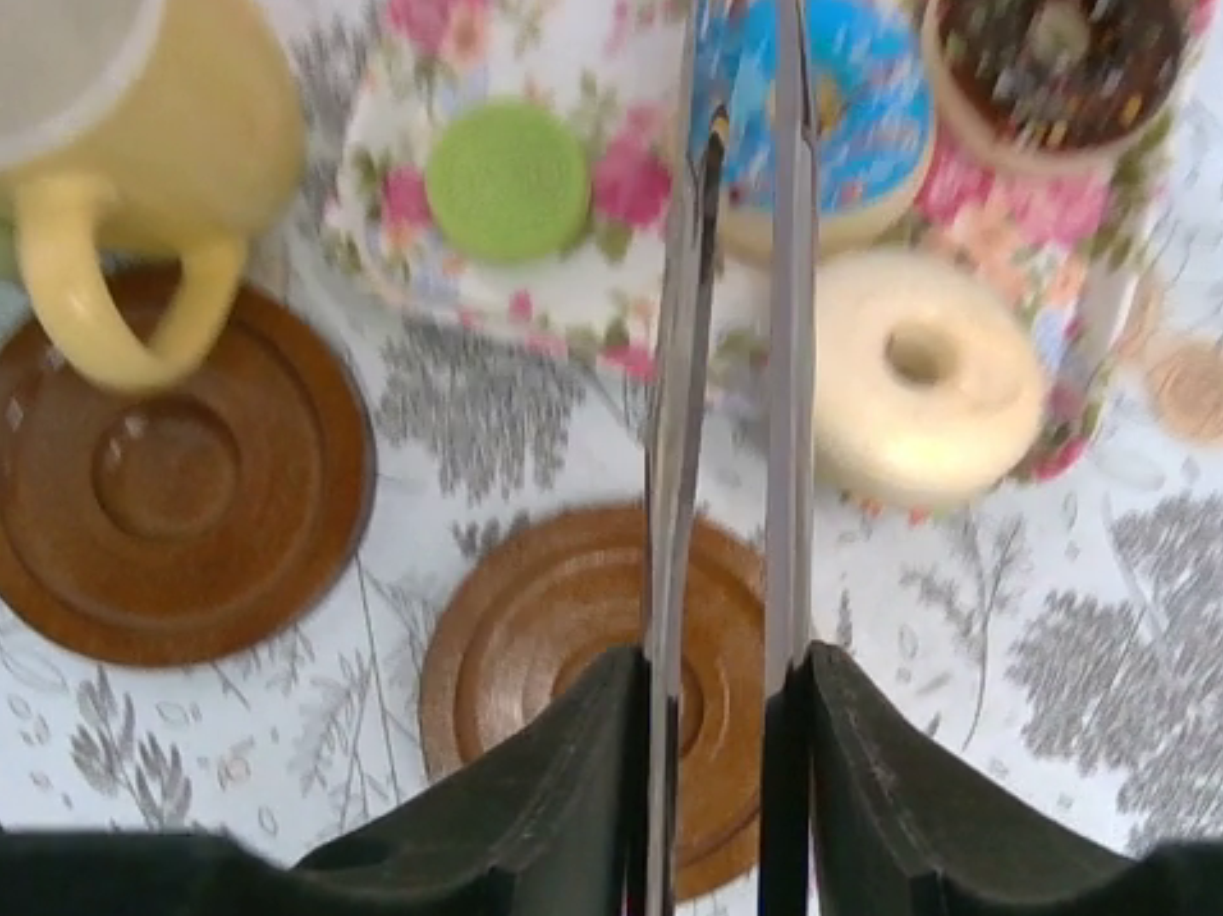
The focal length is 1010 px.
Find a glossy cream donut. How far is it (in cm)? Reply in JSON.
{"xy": [930, 382], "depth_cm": 24.9}
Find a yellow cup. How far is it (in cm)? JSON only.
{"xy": [106, 93], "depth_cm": 17.9}
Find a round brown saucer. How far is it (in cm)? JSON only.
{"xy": [157, 530], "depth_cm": 27.0}
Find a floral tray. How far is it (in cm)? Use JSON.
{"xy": [556, 11], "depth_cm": 28.0}
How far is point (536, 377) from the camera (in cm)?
28.1
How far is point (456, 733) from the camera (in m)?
0.27
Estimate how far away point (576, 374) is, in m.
0.28
